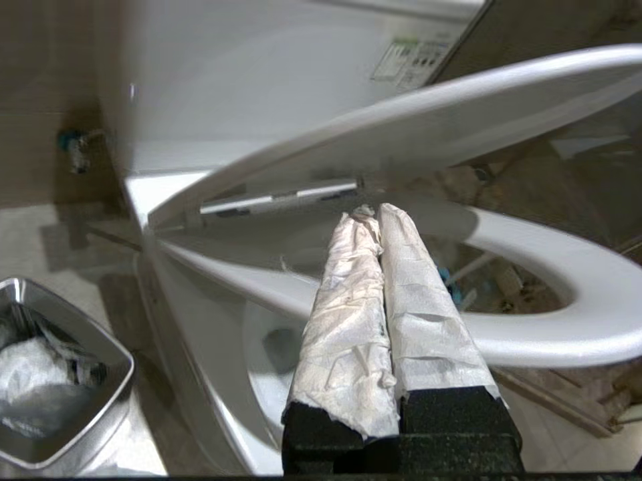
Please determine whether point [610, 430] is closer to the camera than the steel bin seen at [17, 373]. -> no
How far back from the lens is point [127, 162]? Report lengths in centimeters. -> Around 55cm.
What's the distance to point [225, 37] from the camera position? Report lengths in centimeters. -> It's roughly 44cm from the lens.
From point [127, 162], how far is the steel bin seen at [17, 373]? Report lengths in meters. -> That's roughly 0.38m.
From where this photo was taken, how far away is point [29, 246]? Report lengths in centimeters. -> It's 89cm away.
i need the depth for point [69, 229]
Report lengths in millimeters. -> I'd estimate 938mm.
